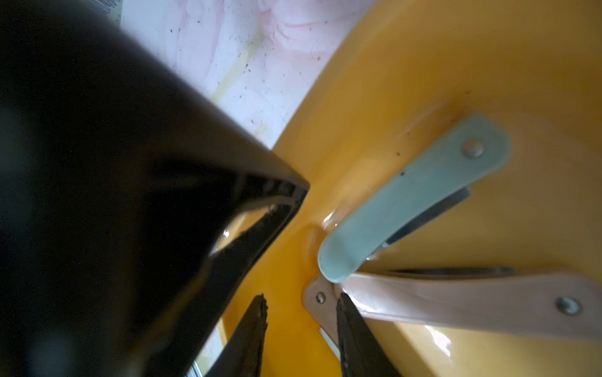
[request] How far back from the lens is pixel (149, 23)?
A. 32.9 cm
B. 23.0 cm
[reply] B.
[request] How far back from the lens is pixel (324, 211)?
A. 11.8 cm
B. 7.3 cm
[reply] A.
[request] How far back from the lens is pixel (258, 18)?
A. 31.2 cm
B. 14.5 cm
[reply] B.
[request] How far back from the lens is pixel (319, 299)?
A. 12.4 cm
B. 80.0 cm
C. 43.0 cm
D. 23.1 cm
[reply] A.
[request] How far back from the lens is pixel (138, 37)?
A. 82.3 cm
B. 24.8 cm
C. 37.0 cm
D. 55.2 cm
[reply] B.
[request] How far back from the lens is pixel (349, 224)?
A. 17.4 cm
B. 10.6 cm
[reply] B.
